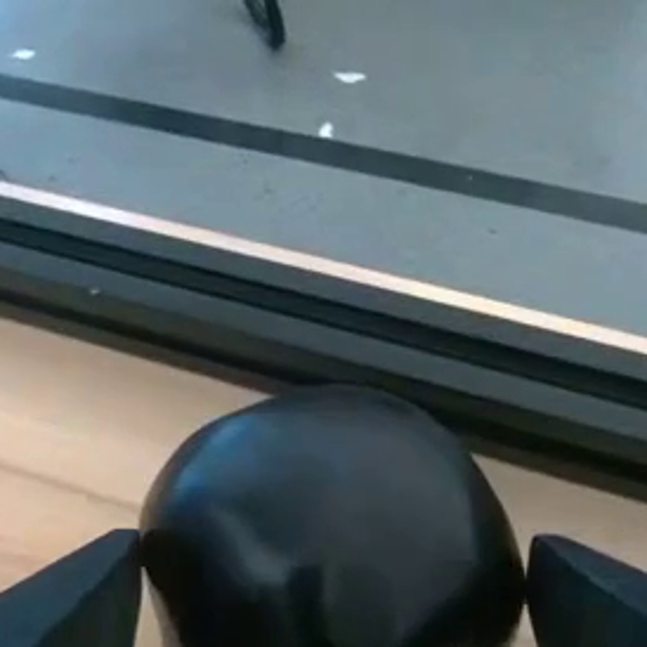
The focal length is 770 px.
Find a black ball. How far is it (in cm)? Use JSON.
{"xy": [327, 553], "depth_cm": 9.5}
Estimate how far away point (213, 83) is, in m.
1.44
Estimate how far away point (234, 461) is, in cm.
10.4
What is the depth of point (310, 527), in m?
0.10
